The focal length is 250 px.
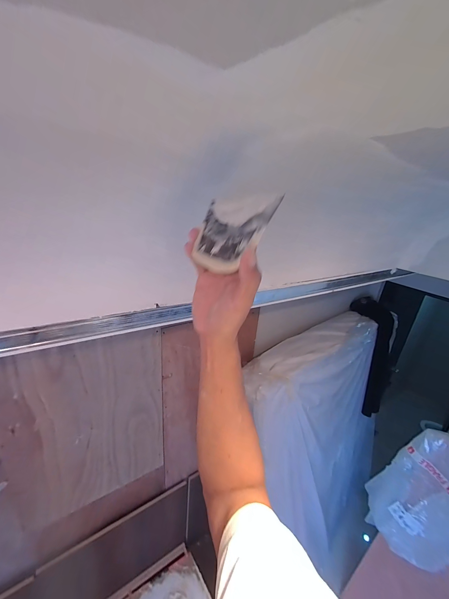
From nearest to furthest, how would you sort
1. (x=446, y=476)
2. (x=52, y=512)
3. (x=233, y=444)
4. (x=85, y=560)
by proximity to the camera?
(x=233, y=444) < (x=52, y=512) < (x=446, y=476) < (x=85, y=560)

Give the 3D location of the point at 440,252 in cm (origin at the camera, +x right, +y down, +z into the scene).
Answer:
(94.7, -20.4, 107.6)

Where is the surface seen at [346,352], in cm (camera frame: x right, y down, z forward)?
(71.2, 31.3, 144.0)

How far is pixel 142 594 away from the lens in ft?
4.79

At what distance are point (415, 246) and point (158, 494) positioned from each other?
1.86 metres

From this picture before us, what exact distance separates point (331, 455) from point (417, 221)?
143.9cm

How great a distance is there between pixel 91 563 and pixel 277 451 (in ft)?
4.40

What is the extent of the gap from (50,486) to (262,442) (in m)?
0.91

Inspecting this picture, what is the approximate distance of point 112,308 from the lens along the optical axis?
546mm

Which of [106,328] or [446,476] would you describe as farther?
[446,476]

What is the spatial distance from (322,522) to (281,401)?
1.08 meters

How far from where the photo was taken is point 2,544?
98.1 cm

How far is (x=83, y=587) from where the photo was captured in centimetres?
137.2

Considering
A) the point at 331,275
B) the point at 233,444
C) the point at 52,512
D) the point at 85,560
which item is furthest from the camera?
the point at 85,560

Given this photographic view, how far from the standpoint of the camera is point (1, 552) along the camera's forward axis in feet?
3.24

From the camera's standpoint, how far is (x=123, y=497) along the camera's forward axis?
1292mm

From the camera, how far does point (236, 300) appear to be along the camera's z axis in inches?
10.84

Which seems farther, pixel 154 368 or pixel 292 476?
pixel 292 476

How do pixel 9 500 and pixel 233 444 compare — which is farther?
pixel 9 500

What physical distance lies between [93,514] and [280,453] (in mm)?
964

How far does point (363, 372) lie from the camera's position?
1.67m

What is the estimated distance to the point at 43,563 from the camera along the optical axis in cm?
109.7

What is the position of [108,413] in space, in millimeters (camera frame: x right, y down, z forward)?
(-499, 492, 1057)
